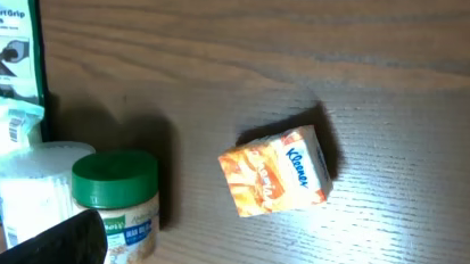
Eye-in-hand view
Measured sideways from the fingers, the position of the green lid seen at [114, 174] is 13.4 centimeters to the left.
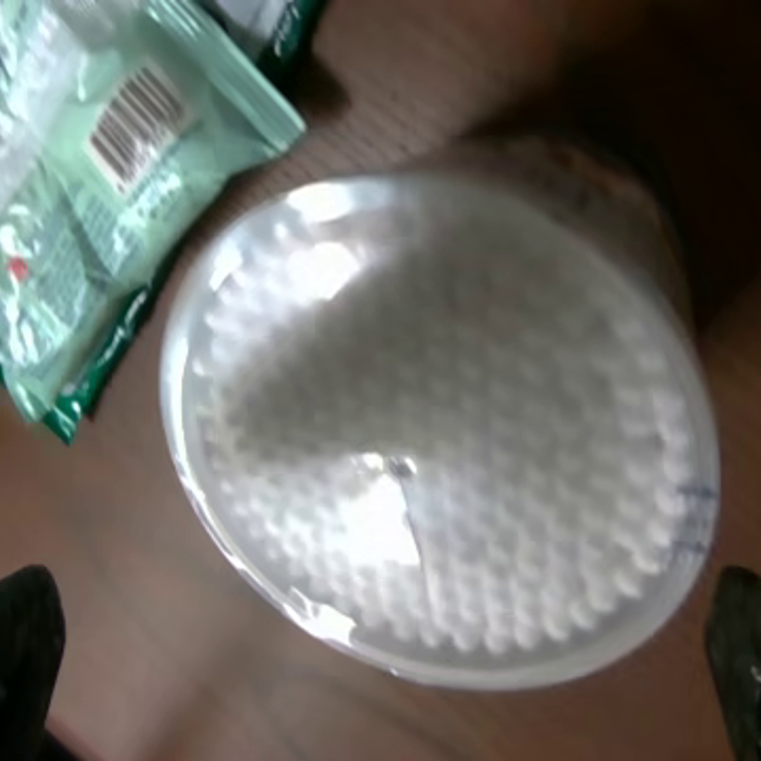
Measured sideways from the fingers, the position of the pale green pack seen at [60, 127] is 7.4 centimeters to the left.
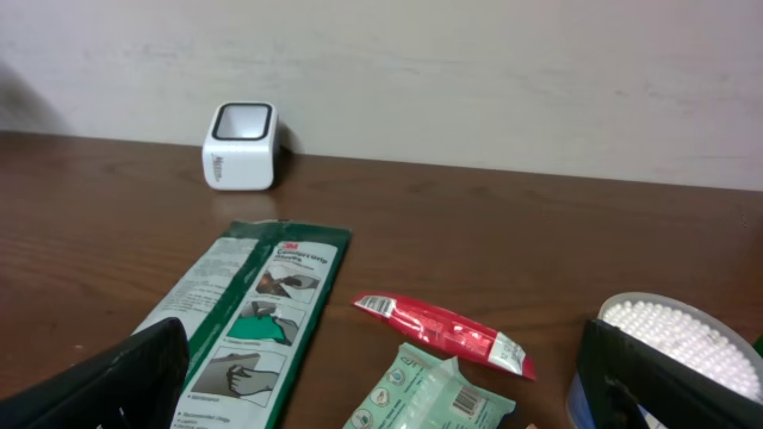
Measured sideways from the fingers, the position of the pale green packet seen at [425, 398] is 2.8 centimeters to the right.
